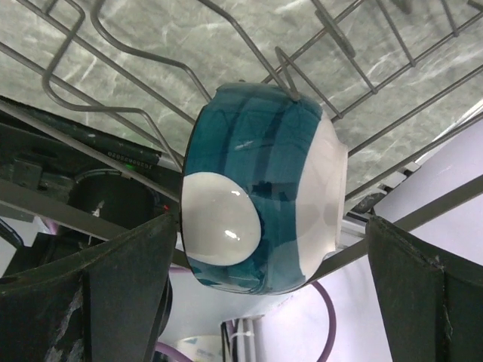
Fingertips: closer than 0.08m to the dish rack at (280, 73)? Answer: No
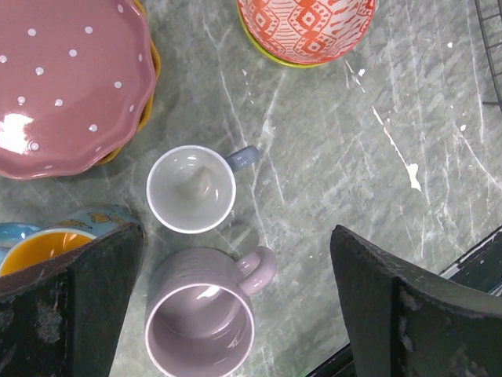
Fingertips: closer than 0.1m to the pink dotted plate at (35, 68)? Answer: No
